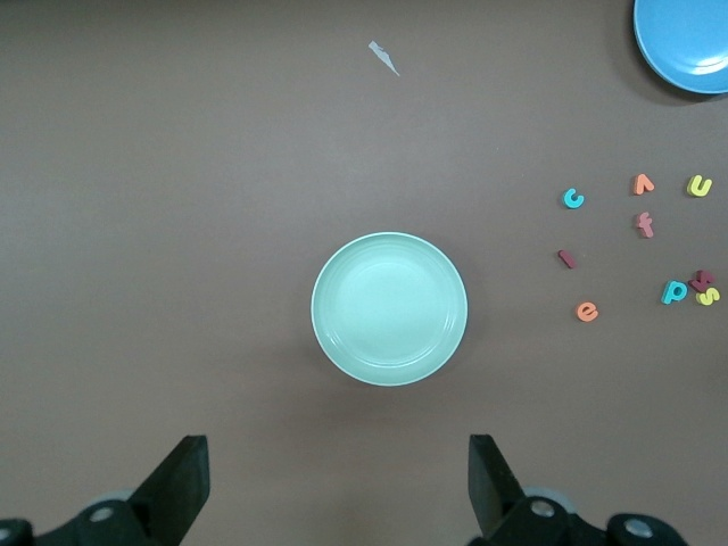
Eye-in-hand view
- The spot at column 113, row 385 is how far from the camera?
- Roughly 59.7 centimetres from the viewpoint.
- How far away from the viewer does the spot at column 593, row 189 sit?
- Somewhere near 56.5 centimetres.
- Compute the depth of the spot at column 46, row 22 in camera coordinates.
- Around 55.4 centimetres.
